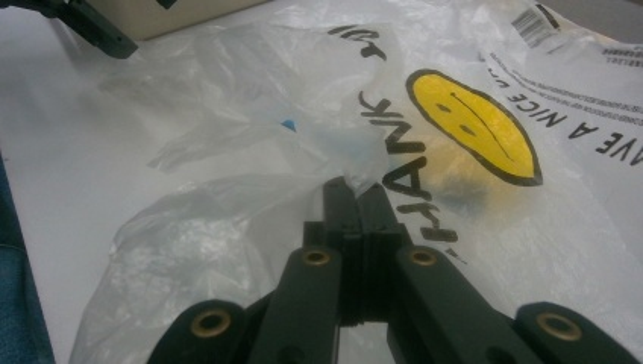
When the surface at column 528, row 49 and the surface at column 82, row 273 are compared by camera distance, the farther is the surface at column 528, row 49.
The surface at column 146, row 269 is at a depth of 175 millimetres.
The distance between the camera and the surface at column 62, row 53 comes out to 314 millimetres.
Of the surface at column 112, row 160 and the surface at column 122, row 87, the one with the larger depth is the surface at column 122, row 87.
The z-distance from the camera to the surface at column 584, row 196 is 224 millimetres.
The direct distance between the surface at column 112, row 160 and the surface at column 82, row 273 works out to 87 millimetres.
Between the surface at column 528, row 49 and the surface at column 146, row 269, the distance is 353 millimetres.
